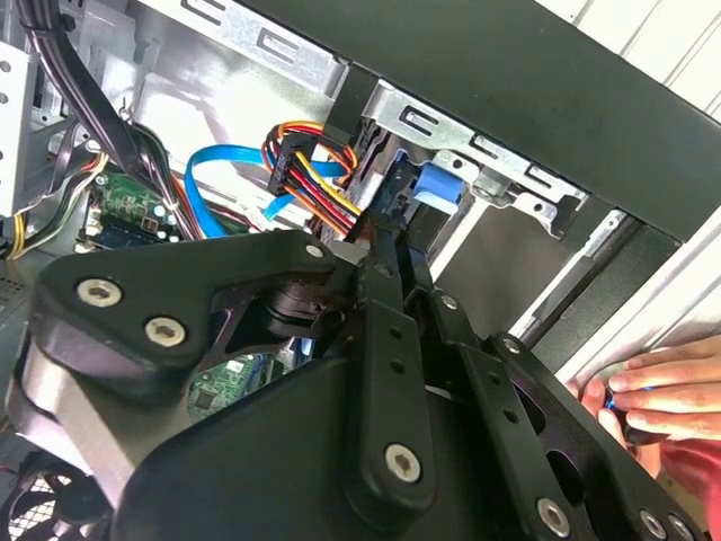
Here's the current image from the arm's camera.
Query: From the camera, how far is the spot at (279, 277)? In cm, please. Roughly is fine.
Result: 10
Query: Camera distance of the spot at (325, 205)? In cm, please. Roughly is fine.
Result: 17
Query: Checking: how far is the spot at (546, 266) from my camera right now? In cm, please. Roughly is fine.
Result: 18
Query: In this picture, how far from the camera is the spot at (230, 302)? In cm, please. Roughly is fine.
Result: 9
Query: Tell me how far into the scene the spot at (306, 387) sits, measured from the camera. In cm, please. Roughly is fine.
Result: 8
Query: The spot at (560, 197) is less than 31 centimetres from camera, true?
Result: Yes
